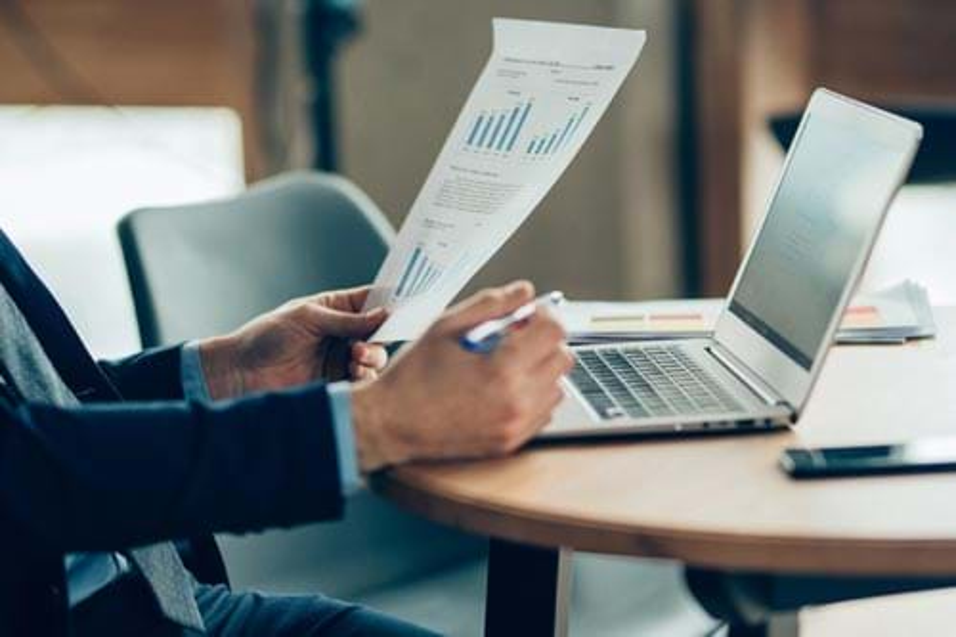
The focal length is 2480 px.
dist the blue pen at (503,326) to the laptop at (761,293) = 0.3 metres
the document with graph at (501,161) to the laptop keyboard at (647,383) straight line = 0.2 metres
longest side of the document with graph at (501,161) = 0.3 metres
